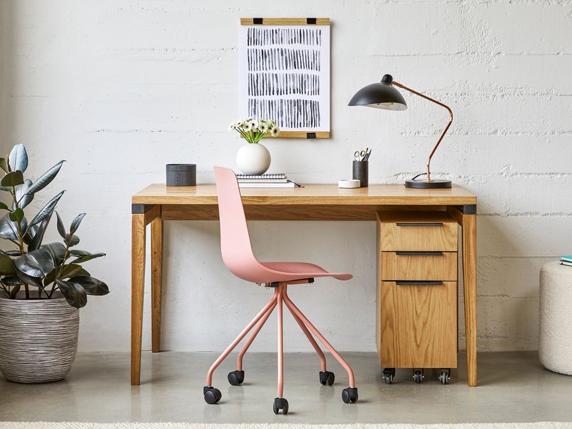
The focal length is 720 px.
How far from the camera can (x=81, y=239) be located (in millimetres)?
3498

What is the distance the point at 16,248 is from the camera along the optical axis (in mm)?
3530

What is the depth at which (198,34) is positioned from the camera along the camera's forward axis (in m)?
3.41

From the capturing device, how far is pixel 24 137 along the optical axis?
3444 millimetres

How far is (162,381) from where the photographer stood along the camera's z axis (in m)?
3.02

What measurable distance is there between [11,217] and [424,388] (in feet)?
5.89

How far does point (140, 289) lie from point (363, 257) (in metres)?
1.14

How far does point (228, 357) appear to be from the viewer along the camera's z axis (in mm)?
3368

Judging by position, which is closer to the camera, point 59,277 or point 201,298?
point 59,277

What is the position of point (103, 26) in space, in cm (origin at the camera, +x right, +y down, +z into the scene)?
(-86, -89, 341)

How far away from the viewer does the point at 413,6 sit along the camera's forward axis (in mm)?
3382

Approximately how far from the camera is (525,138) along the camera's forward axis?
3.43 metres

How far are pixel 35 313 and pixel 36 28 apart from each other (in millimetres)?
1390

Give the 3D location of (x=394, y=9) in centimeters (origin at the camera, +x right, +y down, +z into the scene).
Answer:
(51, -96, 339)

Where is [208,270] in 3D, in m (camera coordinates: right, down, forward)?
(-0.38, 0.27, 3.51)

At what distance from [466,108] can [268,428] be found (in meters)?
1.81

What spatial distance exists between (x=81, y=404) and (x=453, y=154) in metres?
2.00

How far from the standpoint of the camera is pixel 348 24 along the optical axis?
3.39m

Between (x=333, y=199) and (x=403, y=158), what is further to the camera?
(x=403, y=158)

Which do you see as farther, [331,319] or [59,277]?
[331,319]

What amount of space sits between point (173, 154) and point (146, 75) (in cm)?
39
